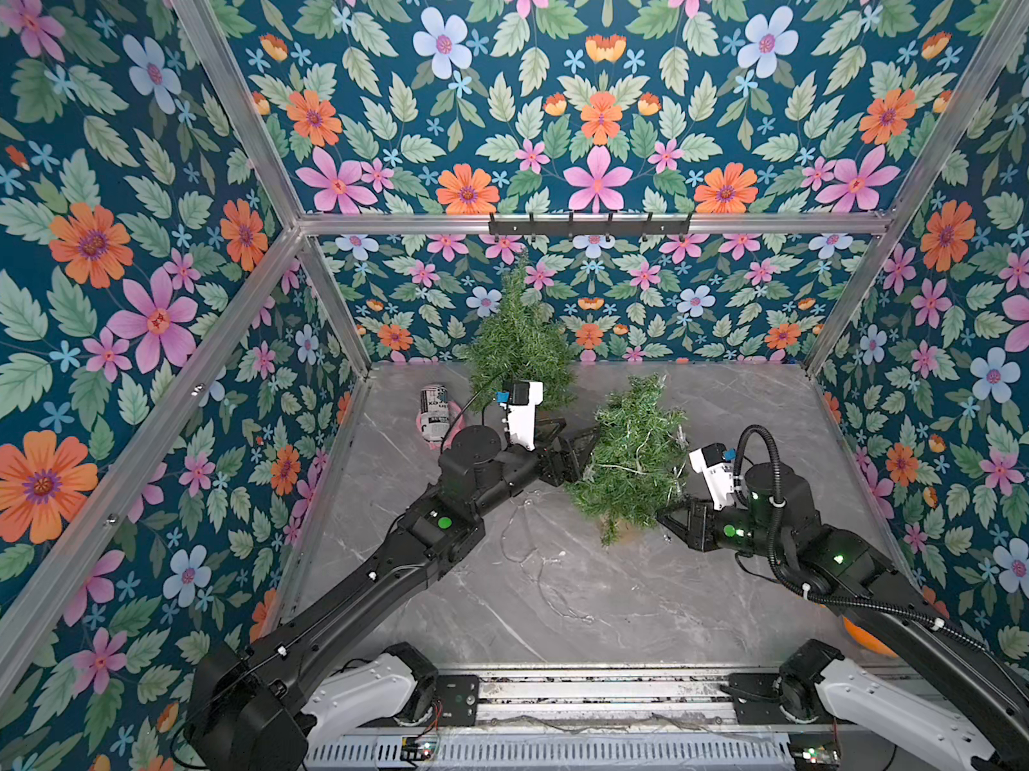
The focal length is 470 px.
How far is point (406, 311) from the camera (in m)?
1.142
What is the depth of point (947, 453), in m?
0.854
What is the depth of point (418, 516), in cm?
54.8
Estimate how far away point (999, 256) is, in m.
0.739
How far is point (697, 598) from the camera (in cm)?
86.0
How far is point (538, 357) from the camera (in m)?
0.838
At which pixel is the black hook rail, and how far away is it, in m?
(610, 227), 0.933 m
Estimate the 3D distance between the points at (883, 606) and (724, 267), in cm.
77.0
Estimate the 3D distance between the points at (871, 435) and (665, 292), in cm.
56.1
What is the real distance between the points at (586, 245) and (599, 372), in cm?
34.1
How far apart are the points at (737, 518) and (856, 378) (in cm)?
69.2
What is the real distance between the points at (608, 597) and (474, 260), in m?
0.748
